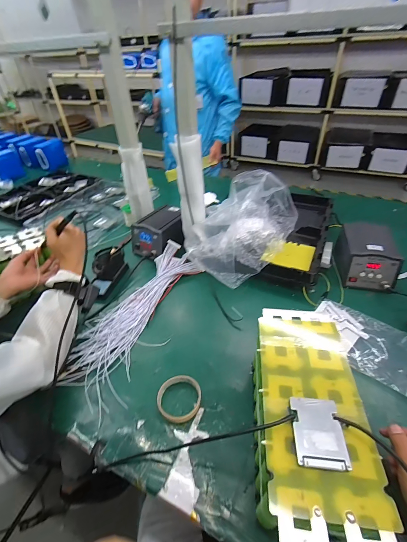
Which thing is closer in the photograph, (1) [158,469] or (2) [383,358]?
(1) [158,469]

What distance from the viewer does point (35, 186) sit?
129.7 centimetres

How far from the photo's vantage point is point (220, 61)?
3.816 ft

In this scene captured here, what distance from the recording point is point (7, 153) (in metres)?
1.422

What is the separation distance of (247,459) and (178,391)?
0.555 ft

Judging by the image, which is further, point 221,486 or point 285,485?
point 221,486

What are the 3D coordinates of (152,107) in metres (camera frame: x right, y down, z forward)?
(-0.265, -0.852, 1.370)

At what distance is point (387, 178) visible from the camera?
223.5cm

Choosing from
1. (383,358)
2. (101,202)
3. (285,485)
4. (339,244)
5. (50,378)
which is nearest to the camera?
(285,485)

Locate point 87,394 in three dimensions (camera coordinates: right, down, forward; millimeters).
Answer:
(-233, 249, 530)

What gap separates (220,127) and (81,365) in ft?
4.157

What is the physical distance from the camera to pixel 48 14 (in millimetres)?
622

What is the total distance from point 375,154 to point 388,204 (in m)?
1.503

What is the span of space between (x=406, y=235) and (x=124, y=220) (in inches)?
41.38

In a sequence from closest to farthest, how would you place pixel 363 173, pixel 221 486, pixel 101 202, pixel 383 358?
1. pixel 221 486
2. pixel 383 358
3. pixel 101 202
4. pixel 363 173

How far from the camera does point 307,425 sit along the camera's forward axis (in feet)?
1.126

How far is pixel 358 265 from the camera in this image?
0.698m

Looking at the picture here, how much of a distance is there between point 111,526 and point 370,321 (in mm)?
1085

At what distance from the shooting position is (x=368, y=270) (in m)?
0.699

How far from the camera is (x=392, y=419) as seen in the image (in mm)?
483

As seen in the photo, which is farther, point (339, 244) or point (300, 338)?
point (339, 244)

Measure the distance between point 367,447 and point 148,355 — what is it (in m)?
0.414

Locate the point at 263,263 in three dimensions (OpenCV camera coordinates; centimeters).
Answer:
(16.0, -1.9, 70.5)
